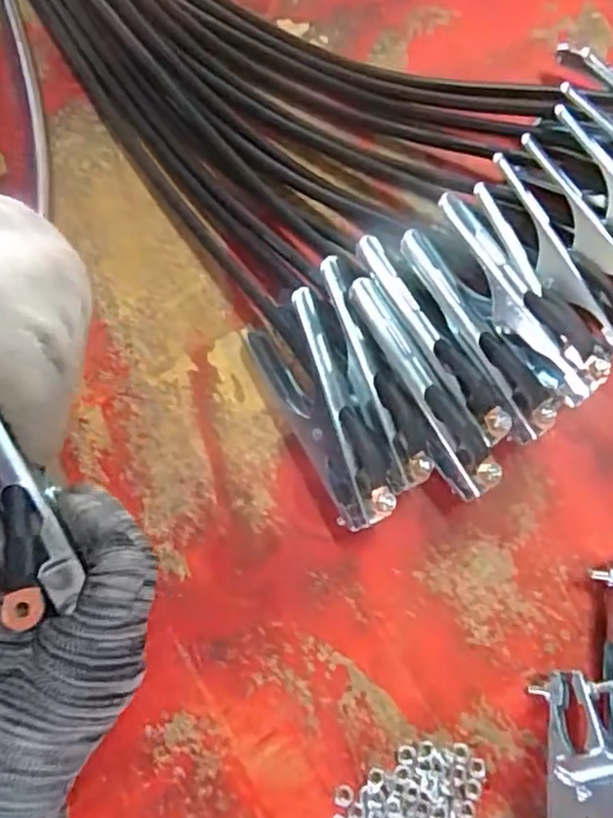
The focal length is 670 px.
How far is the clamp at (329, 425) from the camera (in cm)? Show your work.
Endpoints: (292, 292), (383, 520)
Actual span ≈ 14.4 cm
Span in the image = √((383 - 292)² + (520 - 292)²) = 245 px
Depth = focal length × actual span / span in the image = 670 × 14.4 / 245 = 39.4 cm
